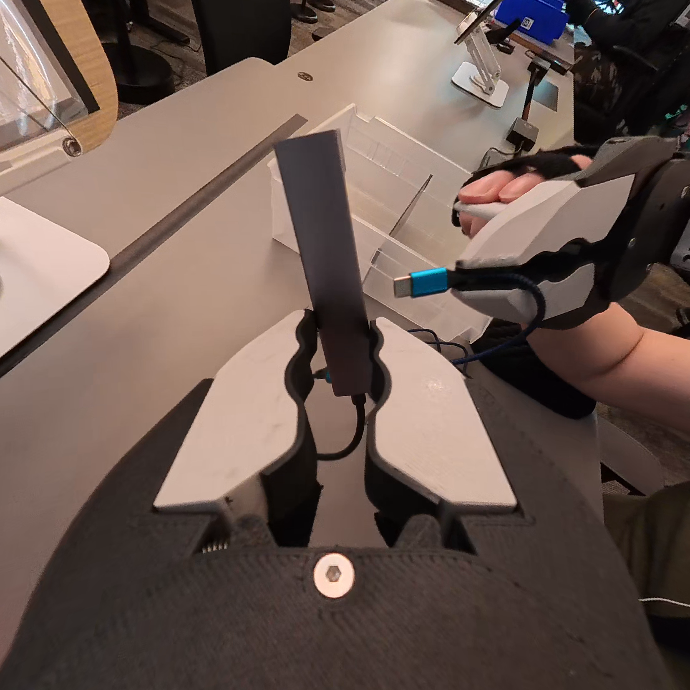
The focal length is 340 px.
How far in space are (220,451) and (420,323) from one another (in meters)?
0.379

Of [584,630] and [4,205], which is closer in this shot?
[584,630]

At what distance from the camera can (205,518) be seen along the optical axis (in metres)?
0.062

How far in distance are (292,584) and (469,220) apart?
22.2 cm

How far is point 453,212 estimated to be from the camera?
0.787 ft

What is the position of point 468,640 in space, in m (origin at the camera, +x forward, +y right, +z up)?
(0.044, 0.016, -0.038)

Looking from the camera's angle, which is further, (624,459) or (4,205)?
(624,459)

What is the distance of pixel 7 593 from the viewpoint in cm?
21.7

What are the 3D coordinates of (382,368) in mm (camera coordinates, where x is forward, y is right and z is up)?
(98, 11, -7)

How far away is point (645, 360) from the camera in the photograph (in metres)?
0.361

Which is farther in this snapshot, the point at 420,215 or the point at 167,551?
the point at 420,215

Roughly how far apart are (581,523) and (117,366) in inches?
13.64

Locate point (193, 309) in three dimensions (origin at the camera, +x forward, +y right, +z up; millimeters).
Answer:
(352, -159, 38)

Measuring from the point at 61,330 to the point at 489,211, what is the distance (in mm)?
359

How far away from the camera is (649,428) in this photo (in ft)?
4.849

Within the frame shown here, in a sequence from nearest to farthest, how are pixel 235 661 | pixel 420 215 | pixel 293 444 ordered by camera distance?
pixel 235 661 → pixel 293 444 → pixel 420 215

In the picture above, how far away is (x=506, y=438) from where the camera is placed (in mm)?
76

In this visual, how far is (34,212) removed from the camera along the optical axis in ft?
1.159

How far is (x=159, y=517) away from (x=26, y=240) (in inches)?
16.29

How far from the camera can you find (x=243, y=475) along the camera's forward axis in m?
0.068

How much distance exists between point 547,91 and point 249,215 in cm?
133.1

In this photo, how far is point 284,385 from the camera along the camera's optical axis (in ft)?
0.299

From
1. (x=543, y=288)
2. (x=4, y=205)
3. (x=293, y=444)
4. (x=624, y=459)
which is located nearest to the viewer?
(x=293, y=444)
